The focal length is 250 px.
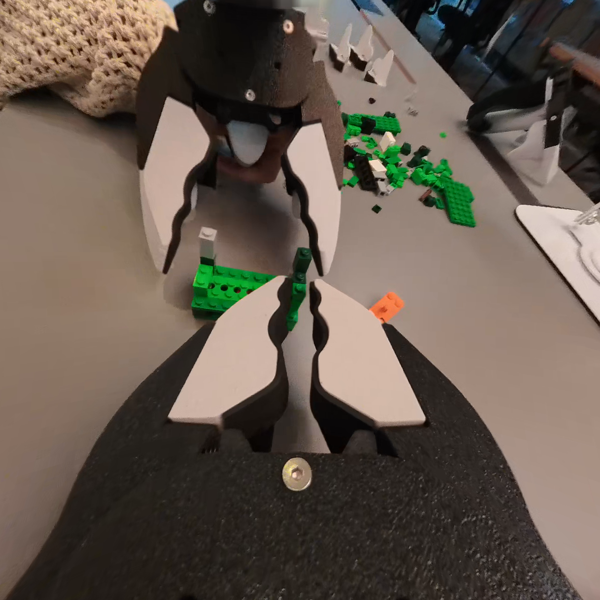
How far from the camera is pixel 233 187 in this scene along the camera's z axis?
228 millimetres

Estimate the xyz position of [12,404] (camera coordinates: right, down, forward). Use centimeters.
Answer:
(-13.6, 4.9, 11.9)

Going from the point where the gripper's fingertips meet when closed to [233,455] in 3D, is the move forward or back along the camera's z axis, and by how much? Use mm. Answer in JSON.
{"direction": "back", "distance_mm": 91}

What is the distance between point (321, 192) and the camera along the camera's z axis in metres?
0.158

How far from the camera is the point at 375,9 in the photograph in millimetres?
875

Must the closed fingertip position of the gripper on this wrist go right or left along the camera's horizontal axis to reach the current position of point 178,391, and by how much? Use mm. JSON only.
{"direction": "left", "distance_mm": 33}

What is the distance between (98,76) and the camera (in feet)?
0.664

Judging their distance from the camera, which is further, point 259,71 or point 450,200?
point 450,200

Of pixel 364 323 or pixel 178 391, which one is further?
pixel 364 323

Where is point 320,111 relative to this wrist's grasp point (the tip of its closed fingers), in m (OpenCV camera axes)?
(0.012, -0.104, 0.008)

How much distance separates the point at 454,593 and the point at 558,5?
19.821 feet

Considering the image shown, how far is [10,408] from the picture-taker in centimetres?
11.8

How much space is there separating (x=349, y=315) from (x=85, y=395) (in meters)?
0.138

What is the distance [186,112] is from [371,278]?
0.167 metres

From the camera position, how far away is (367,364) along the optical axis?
78 millimetres

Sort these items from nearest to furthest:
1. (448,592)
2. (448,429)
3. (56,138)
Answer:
(448,592), (448,429), (56,138)

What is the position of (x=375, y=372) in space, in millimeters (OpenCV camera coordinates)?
(23, 22, 76)

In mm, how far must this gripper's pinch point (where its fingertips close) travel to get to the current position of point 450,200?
253

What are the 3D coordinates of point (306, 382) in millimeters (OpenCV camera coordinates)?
(4, 52, 158)

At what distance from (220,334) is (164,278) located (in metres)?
0.105

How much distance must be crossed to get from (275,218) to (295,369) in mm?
132

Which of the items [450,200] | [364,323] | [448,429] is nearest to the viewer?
[448,429]

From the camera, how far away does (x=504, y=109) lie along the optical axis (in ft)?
1.295

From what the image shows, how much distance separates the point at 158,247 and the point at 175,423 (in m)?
0.114

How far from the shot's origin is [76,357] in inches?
5.31

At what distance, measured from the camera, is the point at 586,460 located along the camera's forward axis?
0.585ft

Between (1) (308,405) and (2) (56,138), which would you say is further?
(2) (56,138)
